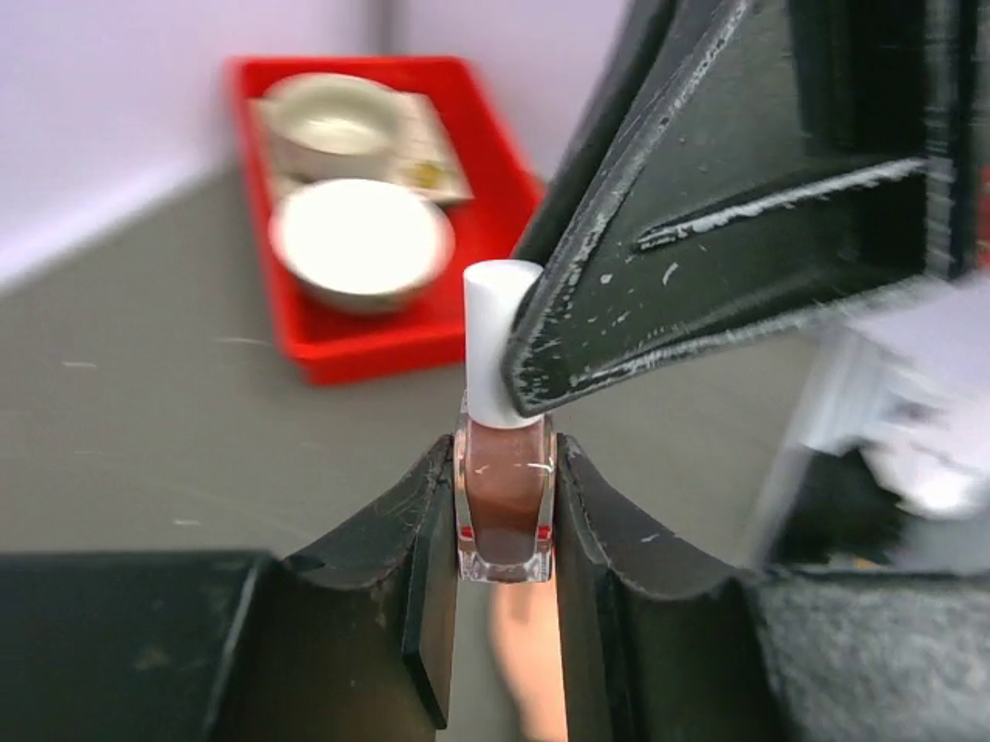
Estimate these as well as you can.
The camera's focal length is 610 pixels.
- How wide should I open the fingers to get around the tray near [337, 348]? Use meters. Return JSON.
- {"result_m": 0.30}
- How wide should I open the fingers to get around the white bowl near [365, 243]? Use meters. Return JSON.
- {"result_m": 0.16}
- Nearer to camera: the little dark polish bottle, or the white bowl near [365, 243]? Return JSON.
- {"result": "little dark polish bottle"}
- Quick one: depth of the white cap? Use meters. Return JSON.
- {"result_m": 0.11}
